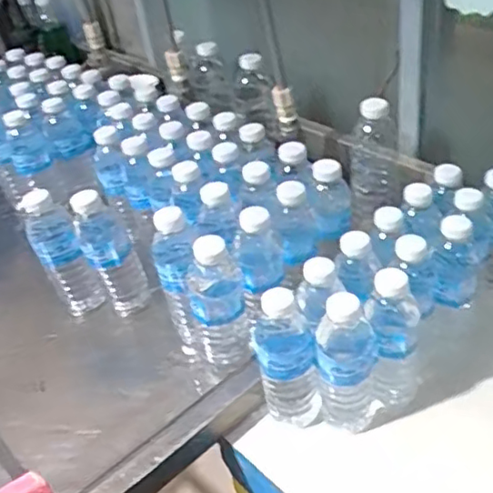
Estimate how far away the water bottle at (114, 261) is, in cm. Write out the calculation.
Edge pixels: (80, 191), (140, 310)
Real size ≈ 16.1 cm
Apparent size = √((140 − 80)² + (310 − 191)²) = 133 px
Focal length ≈ 610 px
Distance from the camera = focal length × real size ÷ apparent size = 610 × 16.1 ÷ 133 = 73.8 cm
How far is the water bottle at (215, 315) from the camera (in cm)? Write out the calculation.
Edge pixels: (206, 235), (226, 375)
Real size ≈ 15.2 cm
Apparent size = √((226 − 206)² + (375 − 235)²) = 141 px
Distance from the camera = focal length × real size ÷ apparent size = 610 × 15.2 ÷ 141 = 65.8 cm
